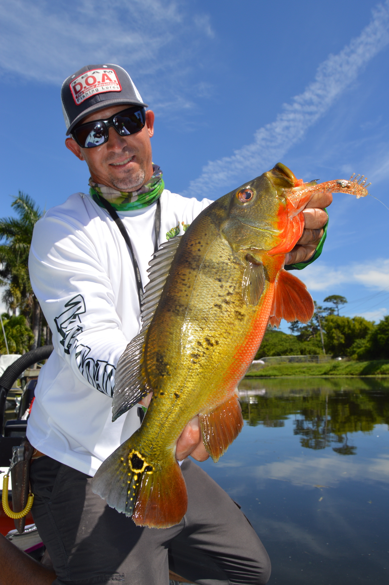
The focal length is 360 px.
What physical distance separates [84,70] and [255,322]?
222 cm

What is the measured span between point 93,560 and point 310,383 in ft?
80.2

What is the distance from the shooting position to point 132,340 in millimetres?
1498

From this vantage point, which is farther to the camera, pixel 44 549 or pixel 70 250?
pixel 44 549

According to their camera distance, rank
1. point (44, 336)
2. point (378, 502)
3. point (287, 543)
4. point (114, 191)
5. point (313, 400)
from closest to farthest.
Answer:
point (114, 191) → point (287, 543) → point (378, 502) → point (313, 400) → point (44, 336)

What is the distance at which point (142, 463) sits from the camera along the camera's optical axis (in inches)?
54.8

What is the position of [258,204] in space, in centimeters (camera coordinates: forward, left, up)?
(155, -28, 38)

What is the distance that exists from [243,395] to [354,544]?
1323 centimetres

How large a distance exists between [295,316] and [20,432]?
2.96 m

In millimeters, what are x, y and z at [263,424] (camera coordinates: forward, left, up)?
(8695, -1679, -3200)

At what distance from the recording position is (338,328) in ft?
160

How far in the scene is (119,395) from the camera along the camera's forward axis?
56.3 inches

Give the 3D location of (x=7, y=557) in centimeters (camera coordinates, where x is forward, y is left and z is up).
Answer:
(199, 104, -148)

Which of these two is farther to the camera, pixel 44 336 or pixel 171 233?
pixel 44 336

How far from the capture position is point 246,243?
151 centimetres

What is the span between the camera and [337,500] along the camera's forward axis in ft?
14.1

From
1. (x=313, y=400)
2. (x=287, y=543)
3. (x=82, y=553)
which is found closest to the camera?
(x=82, y=553)

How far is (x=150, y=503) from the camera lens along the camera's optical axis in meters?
1.38

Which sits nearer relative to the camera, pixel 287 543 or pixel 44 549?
pixel 44 549

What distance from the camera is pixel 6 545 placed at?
204 cm

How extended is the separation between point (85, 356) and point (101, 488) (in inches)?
22.5

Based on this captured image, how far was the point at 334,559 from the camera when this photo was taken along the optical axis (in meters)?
3.22

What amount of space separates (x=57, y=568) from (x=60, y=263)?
165 centimetres
